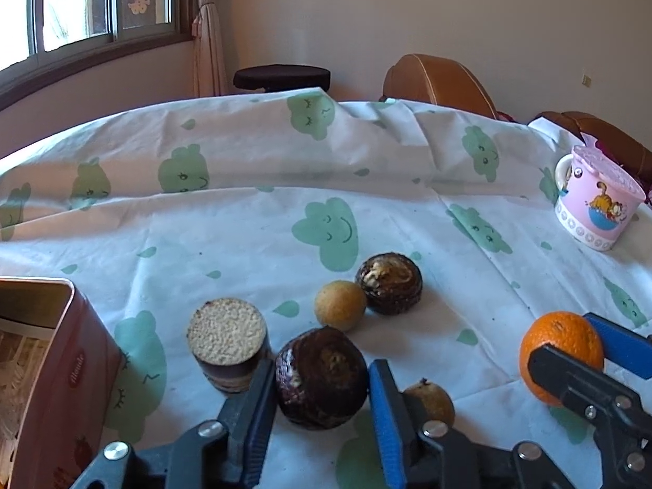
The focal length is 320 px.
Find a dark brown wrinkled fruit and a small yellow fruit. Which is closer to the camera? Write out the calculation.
Dark brown wrinkled fruit: at (320, 386), depth ≈ 10.4 cm
Small yellow fruit: at (340, 303), depth ≈ 15.1 cm
Comparison: 10.4 < 15.1
Answer: dark brown wrinkled fruit
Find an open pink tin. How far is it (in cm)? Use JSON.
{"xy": [69, 348], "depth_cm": 9.5}
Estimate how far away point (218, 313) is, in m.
0.127
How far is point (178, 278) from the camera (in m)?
0.175
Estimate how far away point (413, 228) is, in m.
0.219
